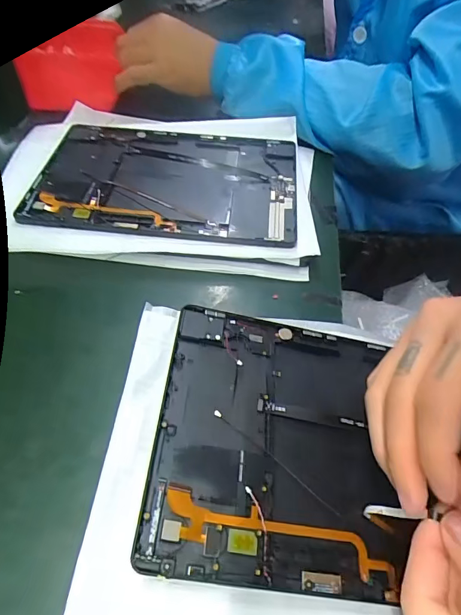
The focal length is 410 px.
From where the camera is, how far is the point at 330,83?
0.433m

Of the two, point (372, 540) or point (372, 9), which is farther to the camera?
point (372, 9)

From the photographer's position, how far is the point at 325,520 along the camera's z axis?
0.222m

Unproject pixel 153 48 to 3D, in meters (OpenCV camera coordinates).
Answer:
(-0.079, -0.265, 0.420)

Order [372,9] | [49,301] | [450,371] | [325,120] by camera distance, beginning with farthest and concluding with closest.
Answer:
1. [372,9]
2. [325,120]
3. [49,301]
4. [450,371]

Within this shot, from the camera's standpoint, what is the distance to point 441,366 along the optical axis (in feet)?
0.593

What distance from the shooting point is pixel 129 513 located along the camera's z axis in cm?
20.3

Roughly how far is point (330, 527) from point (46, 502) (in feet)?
0.513

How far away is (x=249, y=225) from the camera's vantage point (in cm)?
35.4

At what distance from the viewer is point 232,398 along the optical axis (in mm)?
248

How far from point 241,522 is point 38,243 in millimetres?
251

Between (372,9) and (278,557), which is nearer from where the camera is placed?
(278,557)

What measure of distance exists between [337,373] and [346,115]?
0.285 m

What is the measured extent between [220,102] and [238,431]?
38.2 cm

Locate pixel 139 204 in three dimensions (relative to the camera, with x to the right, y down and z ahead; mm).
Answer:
(-80, -90, 358)

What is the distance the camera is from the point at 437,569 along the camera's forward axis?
0.170m

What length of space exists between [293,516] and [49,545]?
0.426 feet

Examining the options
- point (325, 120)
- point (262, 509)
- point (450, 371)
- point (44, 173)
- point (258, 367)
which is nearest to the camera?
point (450, 371)

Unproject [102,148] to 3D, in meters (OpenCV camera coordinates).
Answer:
(-0.128, -0.158, 0.410)

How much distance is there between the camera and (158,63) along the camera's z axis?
1.424 ft

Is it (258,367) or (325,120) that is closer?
(258,367)

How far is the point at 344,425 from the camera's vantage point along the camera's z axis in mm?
256

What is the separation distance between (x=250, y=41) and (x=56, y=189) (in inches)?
10.42
